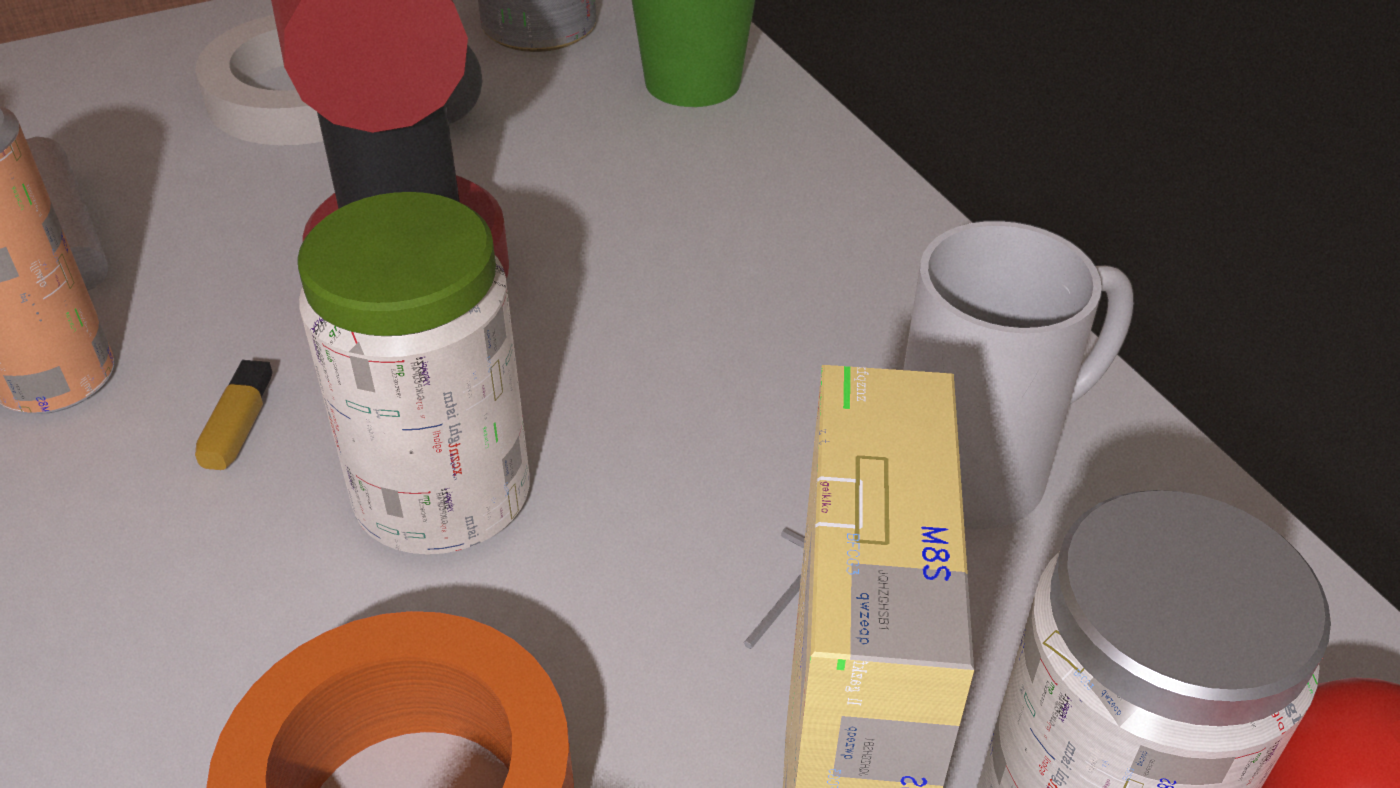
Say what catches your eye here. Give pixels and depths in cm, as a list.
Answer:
- box [881, 587]: 29.3 cm

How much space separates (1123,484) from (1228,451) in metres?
1.445

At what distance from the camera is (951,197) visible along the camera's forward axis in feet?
7.650

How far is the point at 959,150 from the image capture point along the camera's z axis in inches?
96.10

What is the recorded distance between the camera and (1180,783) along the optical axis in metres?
0.336

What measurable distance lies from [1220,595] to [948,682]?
0.316ft

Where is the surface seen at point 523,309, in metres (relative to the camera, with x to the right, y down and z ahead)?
(-0.086, -0.041, 0.641)

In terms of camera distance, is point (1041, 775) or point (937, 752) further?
point (1041, 775)

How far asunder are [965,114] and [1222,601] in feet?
7.574

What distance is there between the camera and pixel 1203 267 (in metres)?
2.192

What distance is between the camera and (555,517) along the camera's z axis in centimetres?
54.4

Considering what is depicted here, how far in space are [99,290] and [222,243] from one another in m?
0.064

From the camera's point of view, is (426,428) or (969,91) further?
(969,91)

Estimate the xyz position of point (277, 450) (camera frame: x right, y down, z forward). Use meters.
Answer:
(-0.184, 0.025, 0.570)

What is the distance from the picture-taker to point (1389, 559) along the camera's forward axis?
174.1 centimetres

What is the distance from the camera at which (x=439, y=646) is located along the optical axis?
0.439 m

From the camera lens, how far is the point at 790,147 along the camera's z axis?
0.746 meters

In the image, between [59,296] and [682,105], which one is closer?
[59,296]
